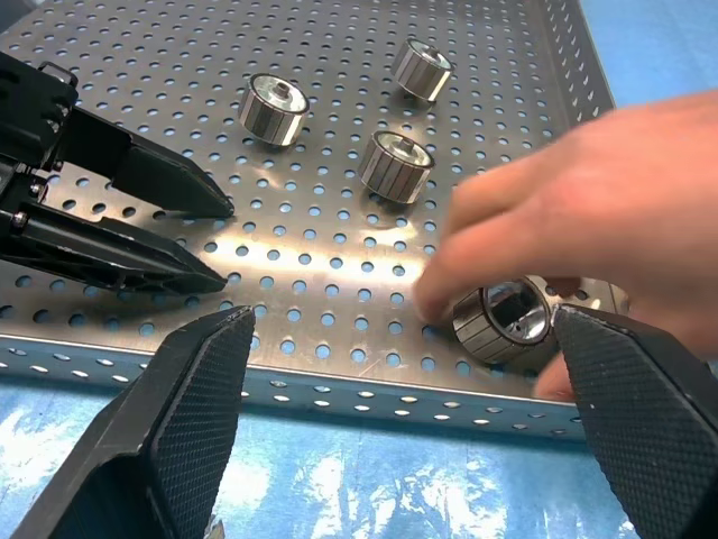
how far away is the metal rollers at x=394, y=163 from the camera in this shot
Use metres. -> 0.216 m
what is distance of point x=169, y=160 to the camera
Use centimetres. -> 19.7 cm
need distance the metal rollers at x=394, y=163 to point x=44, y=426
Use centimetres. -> 18.2 cm
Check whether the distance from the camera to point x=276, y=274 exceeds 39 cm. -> No
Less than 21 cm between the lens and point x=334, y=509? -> Yes
